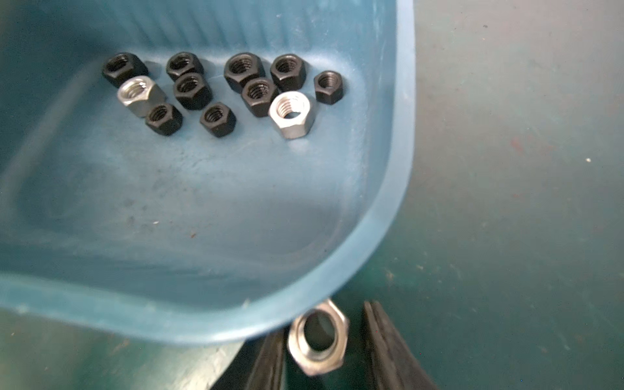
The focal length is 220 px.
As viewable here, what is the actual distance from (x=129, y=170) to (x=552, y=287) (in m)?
0.240

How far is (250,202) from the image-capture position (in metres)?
0.127

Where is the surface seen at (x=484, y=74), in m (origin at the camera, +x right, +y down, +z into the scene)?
(0.117, -0.075, 0.152)

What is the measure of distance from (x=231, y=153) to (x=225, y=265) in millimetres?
66

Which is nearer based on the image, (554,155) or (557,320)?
(557,320)

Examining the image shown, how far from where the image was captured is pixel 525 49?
0.158 metres

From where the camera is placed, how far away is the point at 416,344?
0.096m

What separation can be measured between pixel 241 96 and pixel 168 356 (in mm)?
150

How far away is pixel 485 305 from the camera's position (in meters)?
0.099

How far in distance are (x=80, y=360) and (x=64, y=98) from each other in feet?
0.558

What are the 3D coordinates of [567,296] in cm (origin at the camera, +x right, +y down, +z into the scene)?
(11.3, 4.4, 9.8)

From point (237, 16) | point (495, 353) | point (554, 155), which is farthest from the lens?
point (237, 16)

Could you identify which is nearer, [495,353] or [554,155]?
[495,353]

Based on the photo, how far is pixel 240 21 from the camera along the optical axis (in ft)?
0.510

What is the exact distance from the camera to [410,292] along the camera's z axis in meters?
0.104

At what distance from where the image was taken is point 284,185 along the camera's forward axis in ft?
0.427

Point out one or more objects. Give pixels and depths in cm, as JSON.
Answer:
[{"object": "loose nut", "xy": [318, 363], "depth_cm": 8.3}]

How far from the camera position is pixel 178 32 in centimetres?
16.6
